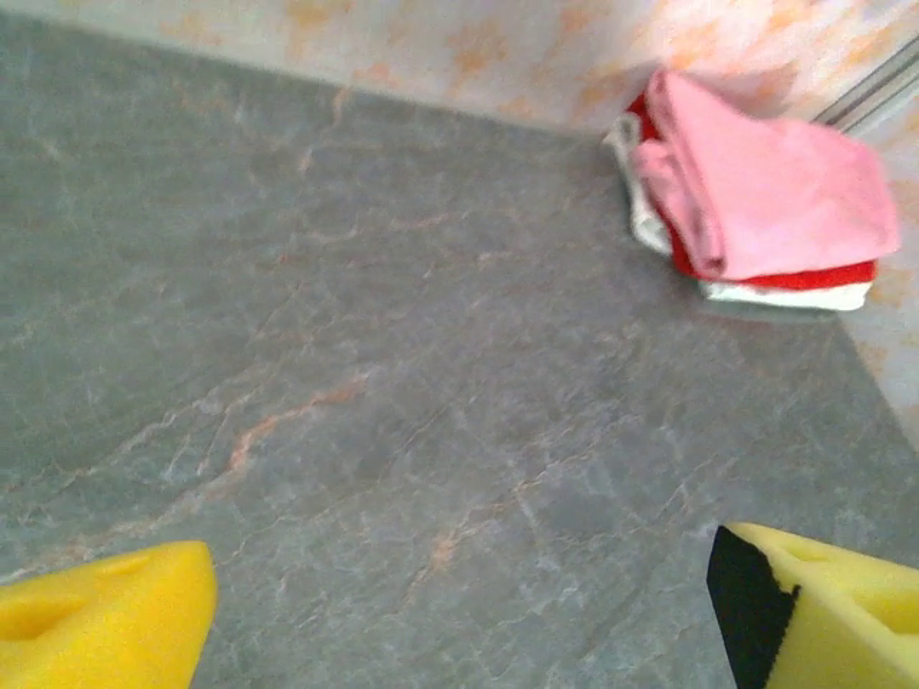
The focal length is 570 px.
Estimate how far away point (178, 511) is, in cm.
24.4
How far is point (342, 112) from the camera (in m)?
0.411
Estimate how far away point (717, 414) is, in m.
0.450
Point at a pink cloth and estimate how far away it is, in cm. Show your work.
Pixel: (764, 197)
Edges: (634, 153), (895, 249)
Apparent size = √((895 - 634)² + (249 - 153)²) = 278 px
Real size ≈ 26.5 cm
Depth = focal length × real size / apparent size = 570 × 26.5 / 278 = 54.3 cm
